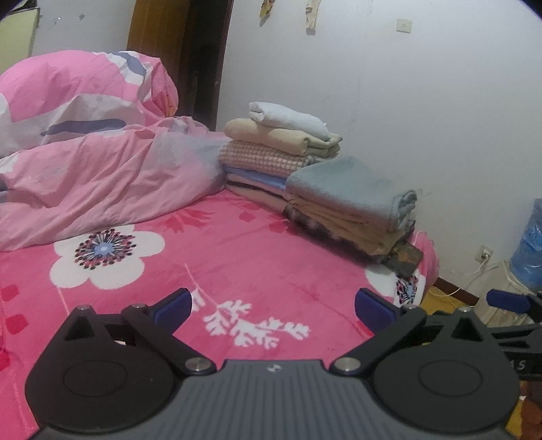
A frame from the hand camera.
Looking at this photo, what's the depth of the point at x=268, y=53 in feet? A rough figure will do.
5 ft.

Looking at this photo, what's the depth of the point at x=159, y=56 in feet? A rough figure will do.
6 ft.

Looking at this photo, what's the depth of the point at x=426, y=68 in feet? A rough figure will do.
3 ft.

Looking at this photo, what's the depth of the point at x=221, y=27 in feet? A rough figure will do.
6 ft.

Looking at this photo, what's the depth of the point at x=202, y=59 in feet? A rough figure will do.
7 ft.

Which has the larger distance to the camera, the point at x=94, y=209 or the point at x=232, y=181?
The point at x=232, y=181.

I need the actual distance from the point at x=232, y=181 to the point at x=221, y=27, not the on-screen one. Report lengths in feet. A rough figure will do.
7 ft.

